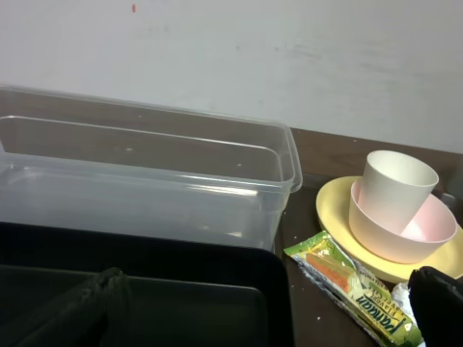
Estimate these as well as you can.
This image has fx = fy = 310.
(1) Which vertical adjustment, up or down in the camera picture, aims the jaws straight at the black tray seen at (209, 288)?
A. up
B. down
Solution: B.
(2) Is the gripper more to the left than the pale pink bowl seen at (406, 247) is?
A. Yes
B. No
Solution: A.
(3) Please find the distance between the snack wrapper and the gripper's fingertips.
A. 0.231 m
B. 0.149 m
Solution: A.
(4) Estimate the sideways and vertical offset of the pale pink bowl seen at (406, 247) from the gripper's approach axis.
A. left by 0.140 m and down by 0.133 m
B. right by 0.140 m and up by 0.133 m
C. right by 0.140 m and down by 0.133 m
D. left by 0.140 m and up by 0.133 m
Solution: C.
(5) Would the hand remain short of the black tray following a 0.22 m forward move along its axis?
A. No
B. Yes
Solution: A.
